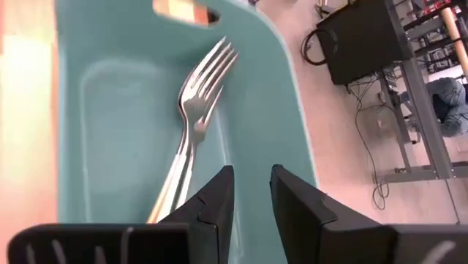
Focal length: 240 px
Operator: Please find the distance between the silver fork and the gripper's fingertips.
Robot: About 10.0 cm
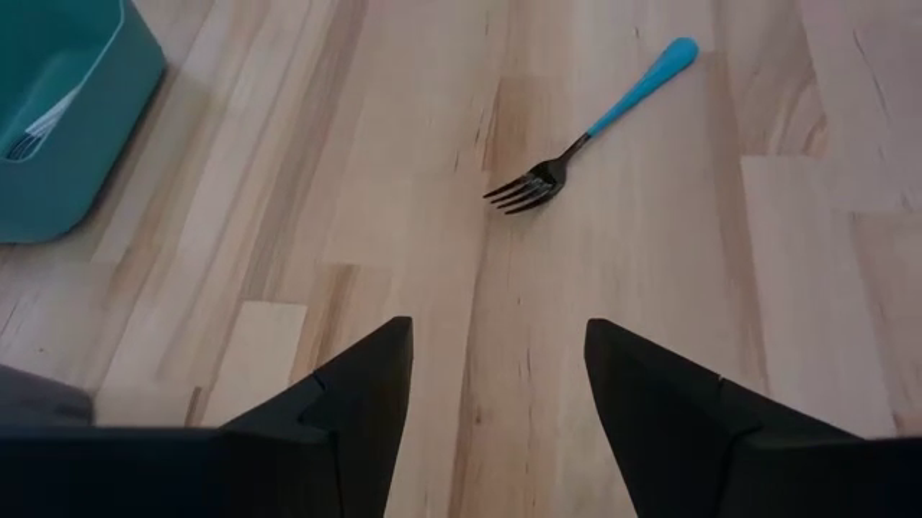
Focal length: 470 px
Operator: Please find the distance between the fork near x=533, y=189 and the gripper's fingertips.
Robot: About 17.0 cm
